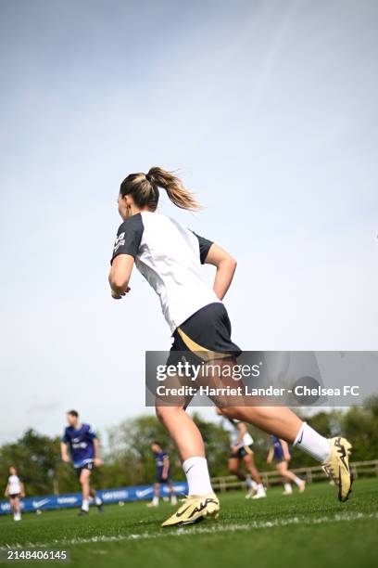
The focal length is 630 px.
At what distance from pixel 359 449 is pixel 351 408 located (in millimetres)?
13252

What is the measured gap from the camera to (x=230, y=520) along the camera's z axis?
15.2 ft

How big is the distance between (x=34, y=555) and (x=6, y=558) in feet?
0.48

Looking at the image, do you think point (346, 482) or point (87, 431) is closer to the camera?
point (346, 482)

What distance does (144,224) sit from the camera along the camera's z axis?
165 inches

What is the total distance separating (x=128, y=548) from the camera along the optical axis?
3049 millimetres

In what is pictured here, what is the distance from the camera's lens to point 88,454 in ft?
45.5

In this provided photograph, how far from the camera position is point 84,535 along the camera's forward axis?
4.73 m

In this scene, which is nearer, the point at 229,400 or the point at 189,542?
the point at 189,542

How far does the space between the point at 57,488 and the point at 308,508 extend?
66.0 metres

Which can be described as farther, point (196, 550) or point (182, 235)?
point (182, 235)

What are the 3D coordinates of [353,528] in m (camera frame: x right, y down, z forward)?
(0.79, 1.17, 3.00)

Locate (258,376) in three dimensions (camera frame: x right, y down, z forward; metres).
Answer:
(0.51, 0.68, 4.58)

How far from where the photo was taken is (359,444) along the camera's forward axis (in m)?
53.8

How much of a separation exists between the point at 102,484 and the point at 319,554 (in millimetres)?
69715

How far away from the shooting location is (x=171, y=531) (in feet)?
12.3

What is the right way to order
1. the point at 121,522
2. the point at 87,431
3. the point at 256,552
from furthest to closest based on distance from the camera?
the point at 87,431
the point at 121,522
the point at 256,552

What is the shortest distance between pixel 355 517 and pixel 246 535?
2.85 feet

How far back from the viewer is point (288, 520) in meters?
3.99

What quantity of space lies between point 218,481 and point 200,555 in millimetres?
46178

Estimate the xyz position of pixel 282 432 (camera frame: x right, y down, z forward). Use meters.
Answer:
(0.58, 0.92, 3.88)

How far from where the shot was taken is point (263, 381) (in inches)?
179

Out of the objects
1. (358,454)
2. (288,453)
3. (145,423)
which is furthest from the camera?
(145,423)
